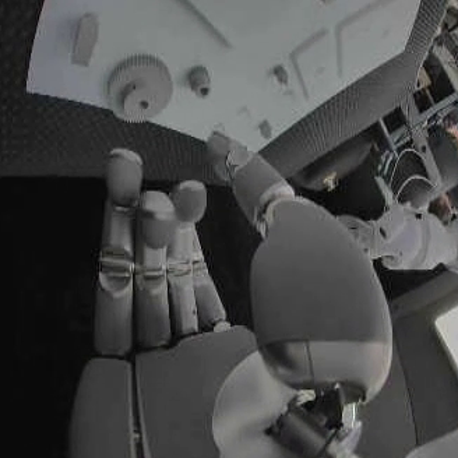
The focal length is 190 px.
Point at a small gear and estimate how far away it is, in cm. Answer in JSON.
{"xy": [138, 88], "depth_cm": 13.5}
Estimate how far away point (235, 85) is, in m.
0.206
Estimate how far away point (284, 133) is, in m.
0.384
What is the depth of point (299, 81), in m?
0.240
